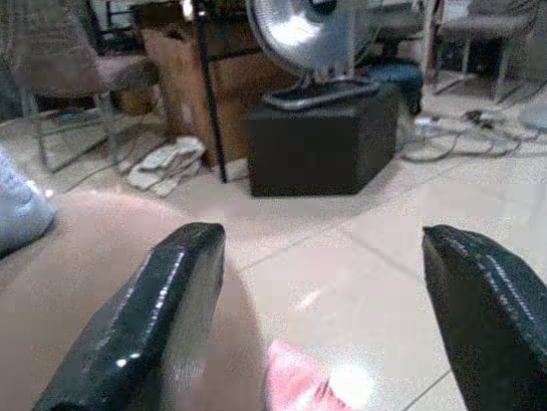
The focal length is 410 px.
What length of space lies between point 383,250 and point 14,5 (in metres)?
1.377

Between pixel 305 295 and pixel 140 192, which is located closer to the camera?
pixel 305 295

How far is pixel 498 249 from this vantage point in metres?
0.078

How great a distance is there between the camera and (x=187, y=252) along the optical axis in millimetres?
79

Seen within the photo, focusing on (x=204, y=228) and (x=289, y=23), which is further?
(x=289, y=23)

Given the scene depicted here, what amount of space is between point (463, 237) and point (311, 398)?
0.391 metres

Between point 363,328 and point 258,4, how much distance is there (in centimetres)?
93.2

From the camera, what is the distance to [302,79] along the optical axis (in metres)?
1.398

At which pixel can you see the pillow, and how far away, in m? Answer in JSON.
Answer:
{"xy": [310, 401], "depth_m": 0.426}

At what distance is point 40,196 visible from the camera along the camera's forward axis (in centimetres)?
62.7

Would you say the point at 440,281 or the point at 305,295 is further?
the point at 305,295

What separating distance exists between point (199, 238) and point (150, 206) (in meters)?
0.649

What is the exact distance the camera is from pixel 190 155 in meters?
1.564

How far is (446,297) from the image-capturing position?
0.292 ft

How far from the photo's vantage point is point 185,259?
0.077m

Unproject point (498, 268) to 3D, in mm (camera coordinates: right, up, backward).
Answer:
(40, -11, -72)

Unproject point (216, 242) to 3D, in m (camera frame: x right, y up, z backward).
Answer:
(-0.014, -0.009, -0.100)

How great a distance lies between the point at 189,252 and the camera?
7.9cm
